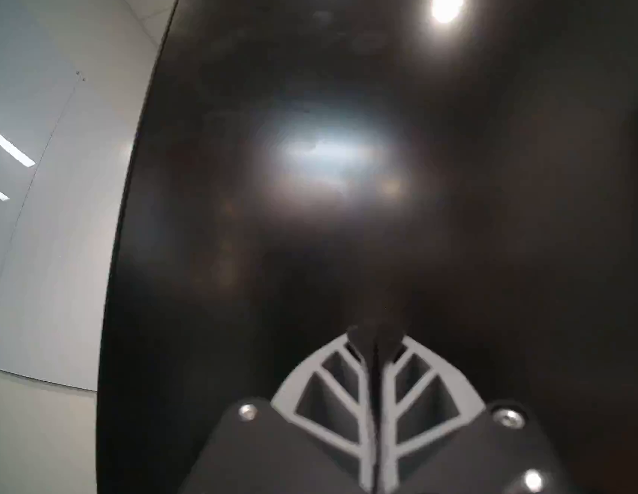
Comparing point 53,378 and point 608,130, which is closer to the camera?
point 608,130

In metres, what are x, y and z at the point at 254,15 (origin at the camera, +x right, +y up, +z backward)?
(-0.034, 0.113, -0.172)

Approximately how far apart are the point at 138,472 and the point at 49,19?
6.408 feet

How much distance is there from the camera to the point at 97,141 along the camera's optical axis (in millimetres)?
1594

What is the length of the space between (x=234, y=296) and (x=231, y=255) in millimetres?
16

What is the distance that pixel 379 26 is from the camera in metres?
0.164

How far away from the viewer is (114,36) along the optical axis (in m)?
1.769

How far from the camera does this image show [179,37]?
6.81 inches

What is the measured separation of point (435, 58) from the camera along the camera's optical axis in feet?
0.513

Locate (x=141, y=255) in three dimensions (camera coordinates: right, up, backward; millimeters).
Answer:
(-70, -3, -148)

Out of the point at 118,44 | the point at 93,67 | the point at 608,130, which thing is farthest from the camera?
the point at 118,44

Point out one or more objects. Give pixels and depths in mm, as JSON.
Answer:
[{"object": "dark screen", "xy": [473, 186], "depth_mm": 140}]

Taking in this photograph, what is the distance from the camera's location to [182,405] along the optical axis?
0.132 m

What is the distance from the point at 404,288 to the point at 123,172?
1.880 m

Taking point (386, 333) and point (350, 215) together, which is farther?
point (350, 215)

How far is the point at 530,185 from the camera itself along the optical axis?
13.7cm

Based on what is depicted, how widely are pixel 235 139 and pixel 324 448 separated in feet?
0.412

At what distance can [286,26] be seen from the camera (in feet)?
0.555
